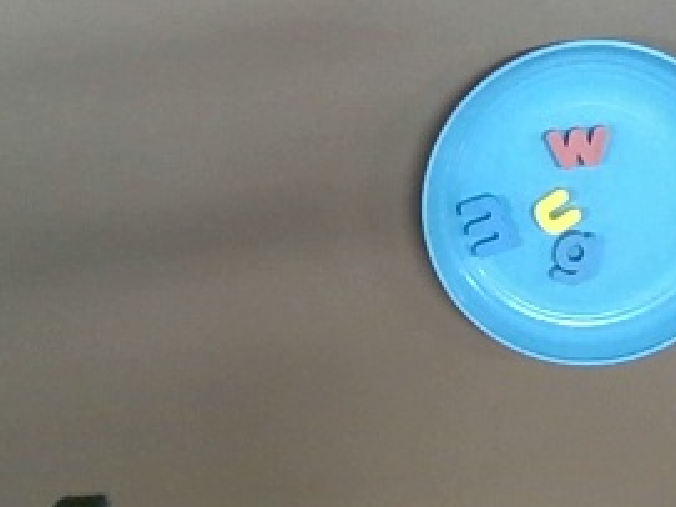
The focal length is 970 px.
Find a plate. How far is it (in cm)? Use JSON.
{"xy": [594, 193], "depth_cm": 58.0}
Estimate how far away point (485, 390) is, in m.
0.62
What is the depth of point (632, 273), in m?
0.59
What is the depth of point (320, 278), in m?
0.60
